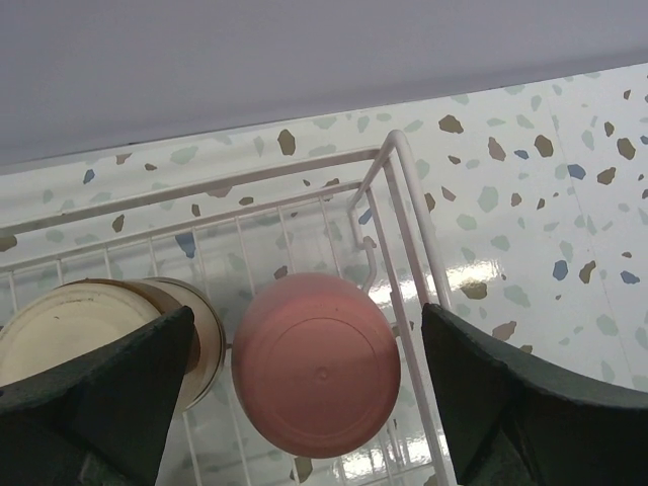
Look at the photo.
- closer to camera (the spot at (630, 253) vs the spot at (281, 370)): spot at (281, 370)
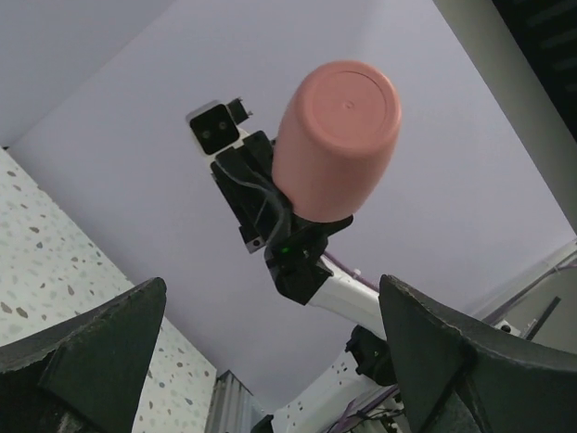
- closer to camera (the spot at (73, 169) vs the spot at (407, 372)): spot at (407, 372)
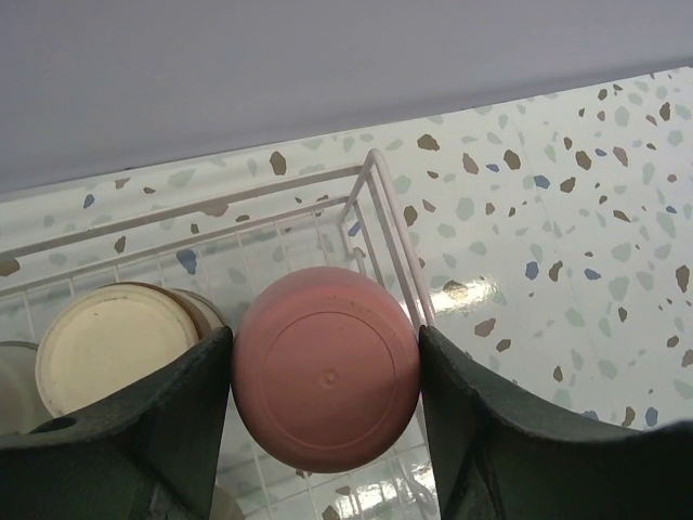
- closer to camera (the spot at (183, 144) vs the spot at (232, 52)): spot at (232, 52)
